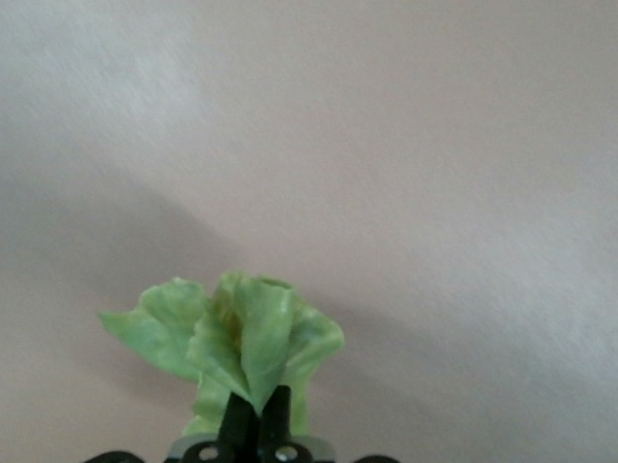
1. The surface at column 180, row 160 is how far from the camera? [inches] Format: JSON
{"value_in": 9.6}
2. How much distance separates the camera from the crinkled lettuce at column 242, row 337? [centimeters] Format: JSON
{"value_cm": 15.6}
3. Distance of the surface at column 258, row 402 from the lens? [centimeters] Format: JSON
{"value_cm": 15.1}
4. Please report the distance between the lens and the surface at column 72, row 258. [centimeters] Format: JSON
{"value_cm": 24.5}
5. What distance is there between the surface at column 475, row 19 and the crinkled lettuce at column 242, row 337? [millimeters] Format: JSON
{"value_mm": 188}
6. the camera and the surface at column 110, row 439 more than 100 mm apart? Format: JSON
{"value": true}
